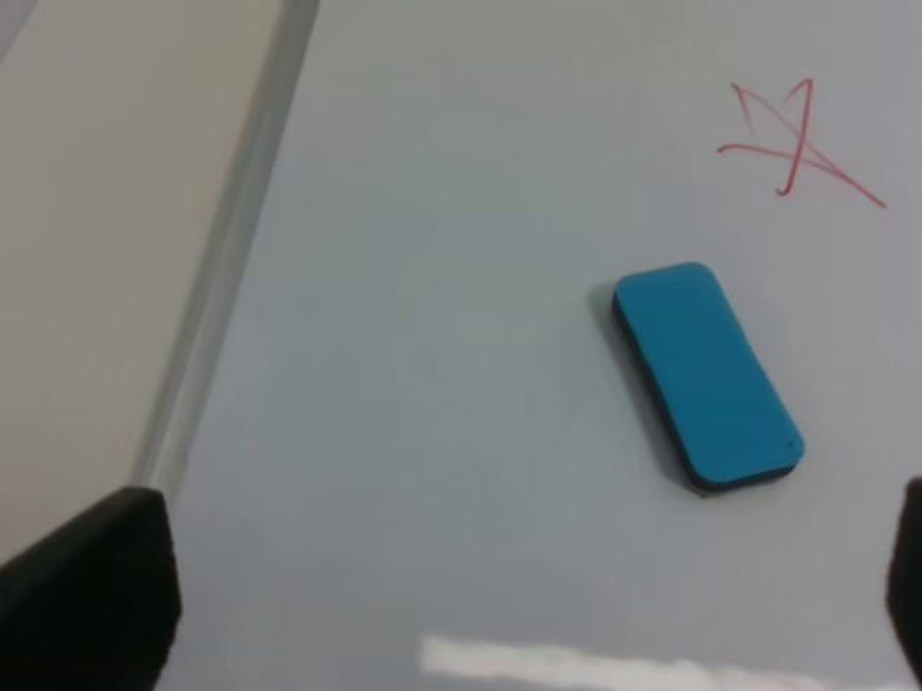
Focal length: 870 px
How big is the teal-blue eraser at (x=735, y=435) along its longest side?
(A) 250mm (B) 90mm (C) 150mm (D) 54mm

B

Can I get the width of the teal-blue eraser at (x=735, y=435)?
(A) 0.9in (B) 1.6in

B

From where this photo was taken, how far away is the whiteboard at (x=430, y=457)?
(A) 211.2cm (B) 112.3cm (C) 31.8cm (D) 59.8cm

C

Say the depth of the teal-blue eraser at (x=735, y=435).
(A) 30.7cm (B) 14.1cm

A

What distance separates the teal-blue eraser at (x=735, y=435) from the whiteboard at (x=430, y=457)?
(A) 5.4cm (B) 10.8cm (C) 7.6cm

B

